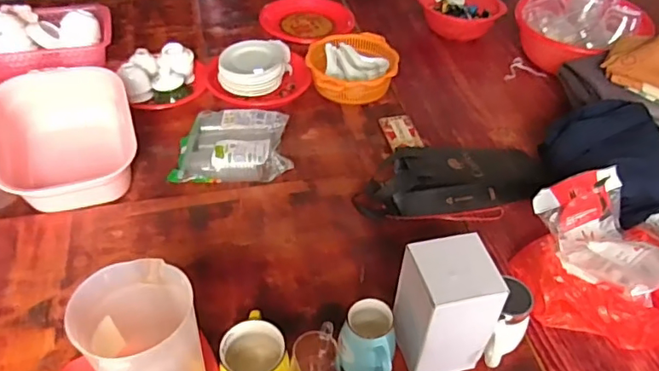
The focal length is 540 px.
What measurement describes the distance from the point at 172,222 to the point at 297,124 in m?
0.386

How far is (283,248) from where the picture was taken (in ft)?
3.197

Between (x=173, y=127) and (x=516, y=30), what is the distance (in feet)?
3.097

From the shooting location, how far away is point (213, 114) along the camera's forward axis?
1189 mm

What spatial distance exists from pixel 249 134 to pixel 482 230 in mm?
498

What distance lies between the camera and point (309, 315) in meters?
0.862

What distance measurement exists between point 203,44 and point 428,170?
0.792 meters

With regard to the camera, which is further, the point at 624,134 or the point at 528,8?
the point at 528,8

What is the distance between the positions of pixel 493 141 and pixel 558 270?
16.59 inches

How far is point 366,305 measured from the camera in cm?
74.8

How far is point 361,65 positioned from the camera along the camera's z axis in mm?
1351

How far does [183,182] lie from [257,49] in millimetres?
393

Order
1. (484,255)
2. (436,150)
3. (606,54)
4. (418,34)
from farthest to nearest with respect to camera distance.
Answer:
1. (418,34)
2. (606,54)
3. (436,150)
4. (484,255)

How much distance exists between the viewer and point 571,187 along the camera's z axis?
939 mm

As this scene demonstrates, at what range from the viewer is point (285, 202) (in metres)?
1.058

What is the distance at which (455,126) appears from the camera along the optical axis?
4.134 feet

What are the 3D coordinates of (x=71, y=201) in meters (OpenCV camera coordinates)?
(-0.476, 0.032, 1.037)

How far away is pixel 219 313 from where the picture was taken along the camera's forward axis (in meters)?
0.876

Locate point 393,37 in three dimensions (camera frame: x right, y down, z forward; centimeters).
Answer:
(18.4, -42.0, 156.7)

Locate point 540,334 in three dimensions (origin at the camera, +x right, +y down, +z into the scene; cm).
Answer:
(33.7, 23.8, 83.4)

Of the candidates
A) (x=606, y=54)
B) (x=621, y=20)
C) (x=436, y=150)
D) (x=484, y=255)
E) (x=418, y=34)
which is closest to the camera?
(x=484, y=255)

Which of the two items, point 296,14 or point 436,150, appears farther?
point 296,14
